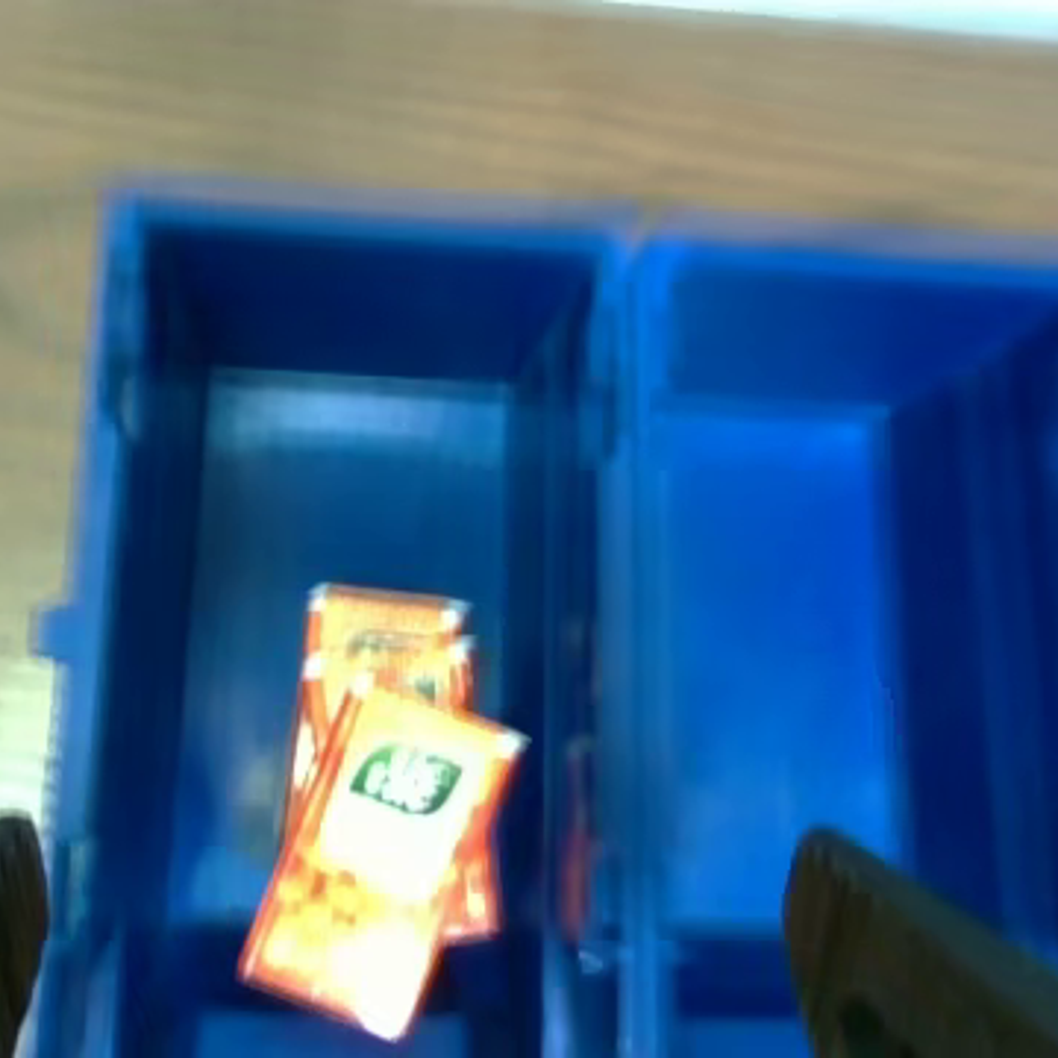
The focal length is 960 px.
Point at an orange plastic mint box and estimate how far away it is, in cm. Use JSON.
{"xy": [404, 797], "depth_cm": 18.4}
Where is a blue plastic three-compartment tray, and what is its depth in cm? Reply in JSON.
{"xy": [880, 515], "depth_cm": 24.9}
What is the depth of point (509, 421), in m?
0.24
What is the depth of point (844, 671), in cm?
24.2
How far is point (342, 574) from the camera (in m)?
0.24
